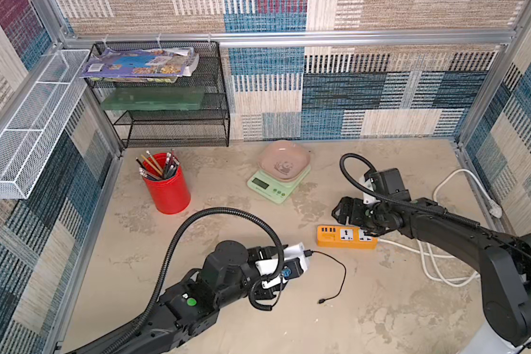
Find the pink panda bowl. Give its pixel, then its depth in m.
(284, 160), 1.124 m
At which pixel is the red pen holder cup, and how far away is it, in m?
(163, 175), 1.002 m
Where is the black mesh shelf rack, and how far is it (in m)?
(175, 92), 1.073 m
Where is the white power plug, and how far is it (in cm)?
(495, 210), 107.5 cm
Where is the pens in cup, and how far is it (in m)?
(155, 166), 0.997 m
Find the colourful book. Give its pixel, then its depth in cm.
(150, 65), 83.1 cm
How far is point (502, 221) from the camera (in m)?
1.075
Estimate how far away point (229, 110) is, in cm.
115.7
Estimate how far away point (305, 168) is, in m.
1.104
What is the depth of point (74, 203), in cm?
101.3
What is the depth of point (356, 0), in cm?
90.1
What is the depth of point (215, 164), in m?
1.178
